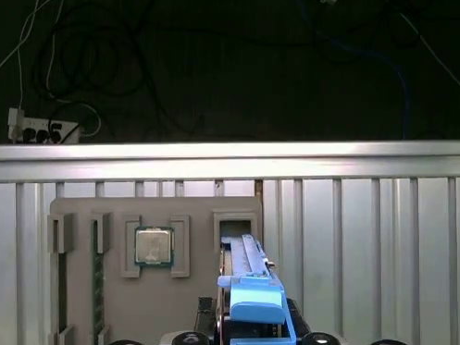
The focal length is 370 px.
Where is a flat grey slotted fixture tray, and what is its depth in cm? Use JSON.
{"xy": [154, 315], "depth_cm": 35.8}
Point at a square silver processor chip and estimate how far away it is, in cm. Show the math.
Location: (154, 247)
Edge pixels: (134, 246), (173, 246)
Span in pixels = 173 - 134 = 39 px
Real span ≈ 3.7 cm
Depth = focal length * real span / span in pixels = 370 * 3.7 / 39 = 35.1 cm
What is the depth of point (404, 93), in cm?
122.4
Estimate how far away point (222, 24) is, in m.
1.203
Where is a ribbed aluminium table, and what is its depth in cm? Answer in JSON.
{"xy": [393, 270], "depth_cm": 37.3}
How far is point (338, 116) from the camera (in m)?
1.218
